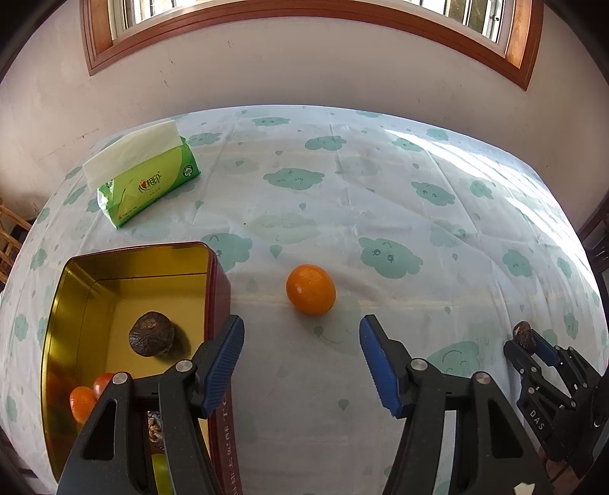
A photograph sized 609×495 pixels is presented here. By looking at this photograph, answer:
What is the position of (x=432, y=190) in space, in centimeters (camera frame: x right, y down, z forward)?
(17.7, -9.2, 27.5)

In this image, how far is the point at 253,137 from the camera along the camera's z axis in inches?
13.00

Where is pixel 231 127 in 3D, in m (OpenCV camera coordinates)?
(-0.125, -0.231, 0.352)

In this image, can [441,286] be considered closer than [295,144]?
Yes

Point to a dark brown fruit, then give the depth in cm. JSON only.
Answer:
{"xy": [151, 334], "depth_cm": 13.9}

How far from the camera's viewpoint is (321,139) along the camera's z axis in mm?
328

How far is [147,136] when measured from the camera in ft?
0.670

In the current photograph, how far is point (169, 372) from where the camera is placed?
0.217ft

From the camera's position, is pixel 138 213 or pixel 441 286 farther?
pixel 138 213

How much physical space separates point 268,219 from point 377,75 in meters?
0.597

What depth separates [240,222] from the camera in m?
0.231

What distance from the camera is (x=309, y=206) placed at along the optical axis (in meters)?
0.245

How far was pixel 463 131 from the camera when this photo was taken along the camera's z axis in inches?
22.93

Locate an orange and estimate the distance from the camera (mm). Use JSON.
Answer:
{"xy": [311, 289], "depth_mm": 166}

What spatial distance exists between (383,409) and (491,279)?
0.188 meters

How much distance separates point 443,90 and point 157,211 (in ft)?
2.628

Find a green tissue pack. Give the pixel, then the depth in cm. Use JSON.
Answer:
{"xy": [146, 182], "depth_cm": 21.9}

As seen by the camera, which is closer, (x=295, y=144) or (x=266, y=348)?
(x=266, y=348)

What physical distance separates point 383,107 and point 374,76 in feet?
0.348

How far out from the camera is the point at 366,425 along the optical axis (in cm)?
13.4
